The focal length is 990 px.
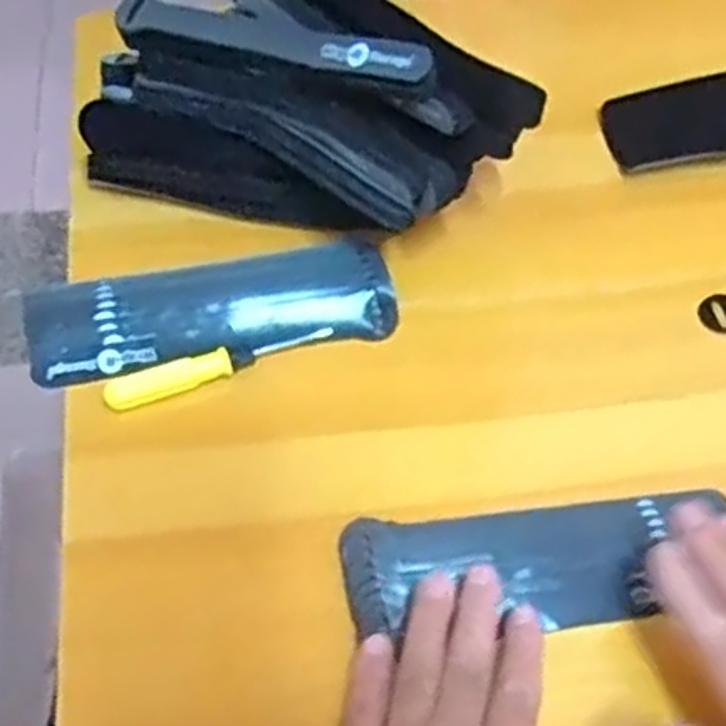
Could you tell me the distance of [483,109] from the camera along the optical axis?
56.3 centimetres

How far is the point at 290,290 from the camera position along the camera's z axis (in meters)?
0.58

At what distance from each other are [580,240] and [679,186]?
0.08 meters

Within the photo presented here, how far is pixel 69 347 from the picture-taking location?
546mm

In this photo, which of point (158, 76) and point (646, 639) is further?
point (158, 76)

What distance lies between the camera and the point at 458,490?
1.665 ft

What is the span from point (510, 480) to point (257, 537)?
0.13 meters

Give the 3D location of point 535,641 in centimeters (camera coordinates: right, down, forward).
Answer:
(7.8, 12.6, 44.0)

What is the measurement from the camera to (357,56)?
53.8cm

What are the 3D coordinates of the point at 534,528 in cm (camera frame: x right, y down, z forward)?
(8.7, 8.5, 50.1)

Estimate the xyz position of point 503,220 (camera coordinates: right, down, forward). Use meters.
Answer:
(0.090, -0.091, 0.638)

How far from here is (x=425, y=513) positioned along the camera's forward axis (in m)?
0.50

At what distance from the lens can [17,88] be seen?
1.64m

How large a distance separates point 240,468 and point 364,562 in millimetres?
84

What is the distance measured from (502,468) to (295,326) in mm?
144

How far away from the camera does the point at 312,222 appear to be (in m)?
0.59

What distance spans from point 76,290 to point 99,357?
46 mm

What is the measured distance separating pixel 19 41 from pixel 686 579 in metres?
1.54

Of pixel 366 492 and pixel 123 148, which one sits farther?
pixel 123 148

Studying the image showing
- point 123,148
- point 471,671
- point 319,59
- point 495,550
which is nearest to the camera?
point 471,671

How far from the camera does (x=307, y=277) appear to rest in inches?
22.81

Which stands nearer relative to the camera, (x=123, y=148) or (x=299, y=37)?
(x=299, y=37)

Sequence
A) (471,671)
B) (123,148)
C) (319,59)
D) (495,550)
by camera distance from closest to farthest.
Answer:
(471,671)
(495,550)
(319,59)
(123,148)
